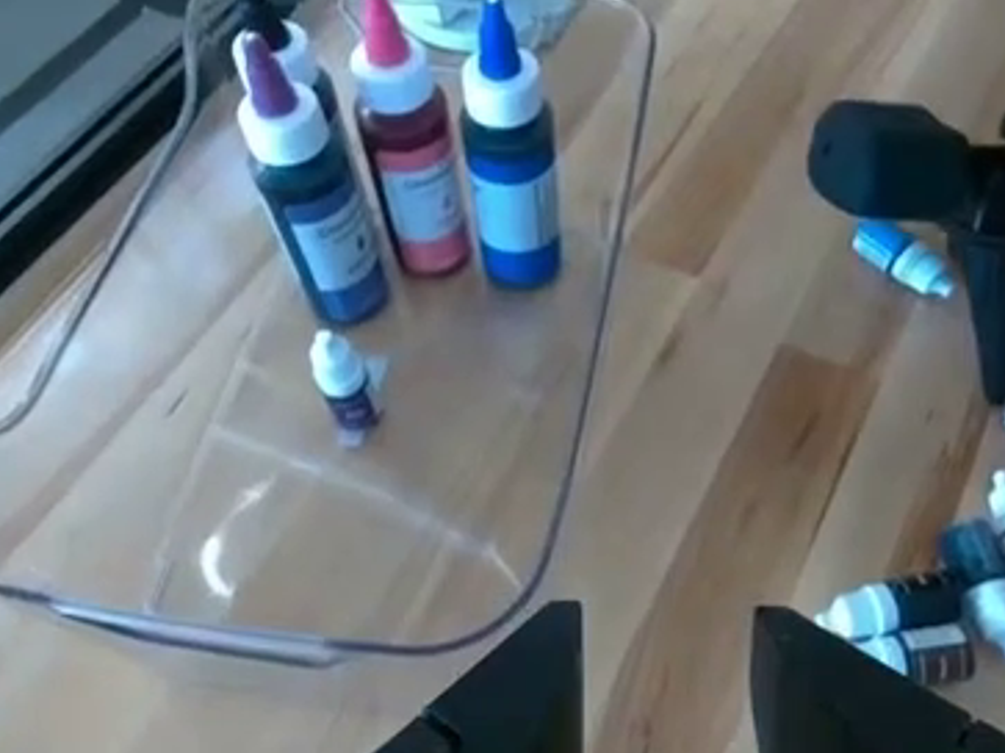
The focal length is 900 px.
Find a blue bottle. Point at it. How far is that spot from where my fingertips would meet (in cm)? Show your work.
Where the fingertips would meet: pixel (682, 652), depth ≈ 11.0 cm
Blue bottle: pixel (510, 123), depth ≈ 31.7 cm
Ahead = object depth - fingertip depth = 31.7 - 11.0 = 20.7 cm
Right of the fingertips ≈ -4.1 cm
Down from the fingertips ≈ -15.1 cm
Distance = √(ahead² + right² + down²) = √(20.7² + (-4.1)² + (-15.1)²) = 25.9 cm
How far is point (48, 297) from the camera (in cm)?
39.7
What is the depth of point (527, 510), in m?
0.343
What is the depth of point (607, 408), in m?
0.364
